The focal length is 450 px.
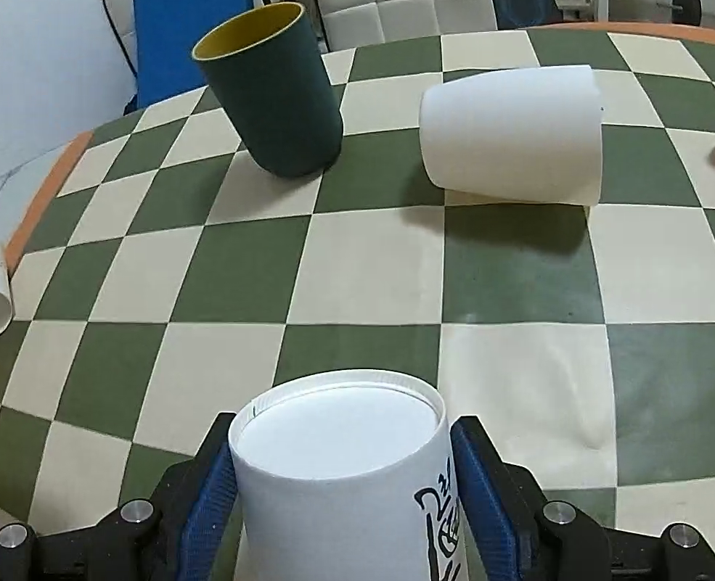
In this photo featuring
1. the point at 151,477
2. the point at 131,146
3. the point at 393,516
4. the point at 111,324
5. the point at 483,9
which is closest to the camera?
the point at 393,516

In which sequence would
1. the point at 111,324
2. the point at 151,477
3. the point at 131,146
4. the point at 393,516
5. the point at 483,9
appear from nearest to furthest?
the point at 393,516 → the point at 151,477 → the point at 111,324 → the point at 131,146 → the point at 483,9

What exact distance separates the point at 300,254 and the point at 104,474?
176mm

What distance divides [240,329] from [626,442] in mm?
207

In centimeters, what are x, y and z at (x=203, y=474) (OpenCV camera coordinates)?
(-3.3, 4.0, 8.7)

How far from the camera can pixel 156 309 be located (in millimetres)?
271

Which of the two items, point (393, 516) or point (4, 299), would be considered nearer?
point (393, 516)

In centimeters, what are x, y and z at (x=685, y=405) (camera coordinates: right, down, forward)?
(15.4, 5.1, 16.3)

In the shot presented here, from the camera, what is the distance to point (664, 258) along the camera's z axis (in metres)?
0.20

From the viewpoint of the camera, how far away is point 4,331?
311mm

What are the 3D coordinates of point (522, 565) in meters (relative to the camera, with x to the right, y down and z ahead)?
(0.029, 0.047, 0.063)

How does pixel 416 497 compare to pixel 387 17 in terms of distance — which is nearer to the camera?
pixel 416 497

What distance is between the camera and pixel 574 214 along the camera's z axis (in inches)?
9.15

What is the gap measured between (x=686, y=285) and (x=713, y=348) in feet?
0.12

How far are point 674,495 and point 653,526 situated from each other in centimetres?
1.7

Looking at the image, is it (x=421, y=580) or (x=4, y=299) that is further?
(x=4, y=299)

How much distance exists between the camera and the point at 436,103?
8.33 inches

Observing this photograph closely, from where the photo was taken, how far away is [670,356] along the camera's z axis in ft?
0.58

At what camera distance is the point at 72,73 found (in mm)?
885

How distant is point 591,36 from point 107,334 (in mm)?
471

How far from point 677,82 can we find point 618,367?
268mm

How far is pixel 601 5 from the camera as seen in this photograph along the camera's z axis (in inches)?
54.15

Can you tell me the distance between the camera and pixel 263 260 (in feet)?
0.88
